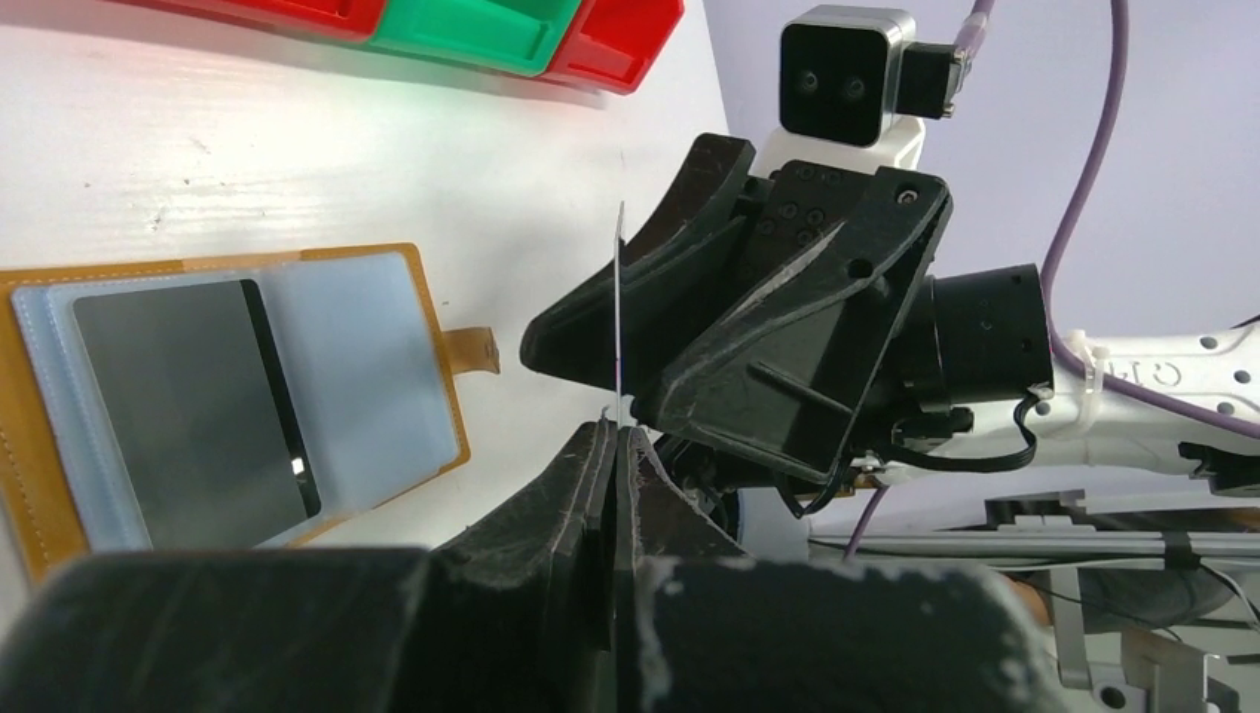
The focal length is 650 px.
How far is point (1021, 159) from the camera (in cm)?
66.1
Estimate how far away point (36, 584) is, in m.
0.162
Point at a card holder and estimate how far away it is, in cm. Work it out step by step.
Location: (242, 375)
Endpoints: (46, 425), (497, 366)
Size in pixels = sqrt((497 - 46)^2 + (425 - 366)^2) = 455 px
Actual size ≈ 16.0 cm
Distance = focal length * actual size / size in pixels = 650 * 16.0 / 455 = 22.9 cm
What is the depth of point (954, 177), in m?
0.689
